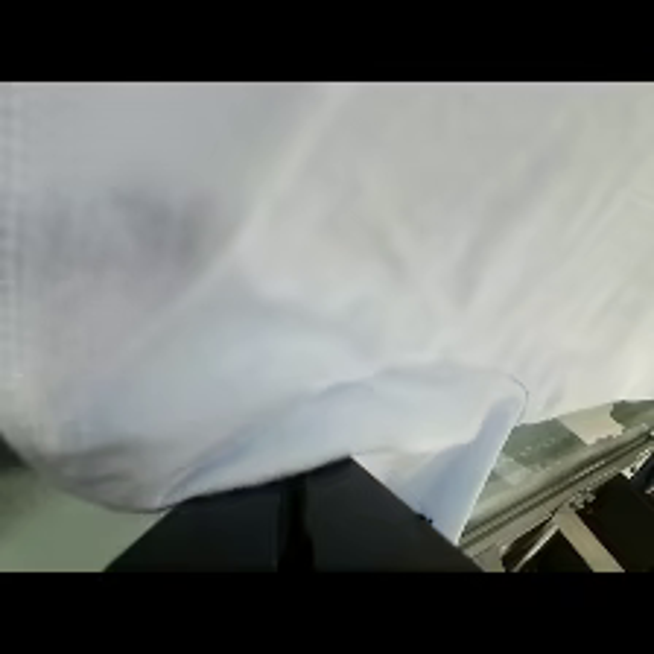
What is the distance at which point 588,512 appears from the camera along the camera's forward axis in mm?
606

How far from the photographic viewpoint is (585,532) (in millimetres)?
598

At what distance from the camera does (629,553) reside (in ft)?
1.905

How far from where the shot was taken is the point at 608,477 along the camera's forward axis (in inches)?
22.97

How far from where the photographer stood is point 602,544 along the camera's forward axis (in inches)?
23.28
